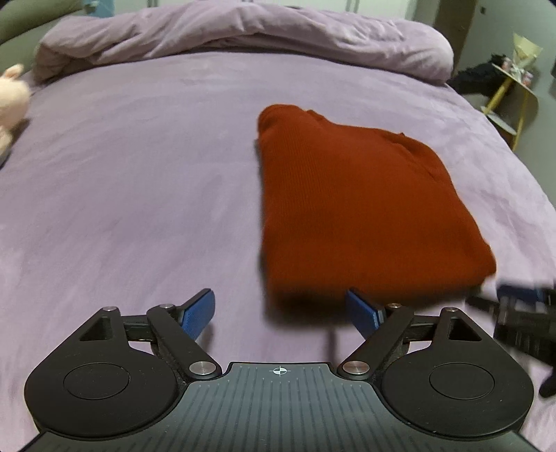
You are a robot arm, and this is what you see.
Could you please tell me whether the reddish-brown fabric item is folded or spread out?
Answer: Folded
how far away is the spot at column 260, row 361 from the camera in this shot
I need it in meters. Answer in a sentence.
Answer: From the viewpoint of this photo, the spot at column 260, row 361 is 0.156 m away.
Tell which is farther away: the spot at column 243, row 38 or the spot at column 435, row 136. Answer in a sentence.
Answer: Between the spot at column 435, row 136 and the spot at column 243, row 38, the one that lies farther from the camera is the spot at column 243, row 38.
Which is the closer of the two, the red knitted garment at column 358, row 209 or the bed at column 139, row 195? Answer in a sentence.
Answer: Between the red knitted garment at column 358, row 209 and the bed at column 139, row 195, the one more in the foreground is the red knitted garment.
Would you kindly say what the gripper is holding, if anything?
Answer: It isn't holding anything
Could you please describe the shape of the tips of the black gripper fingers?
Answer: Rounded
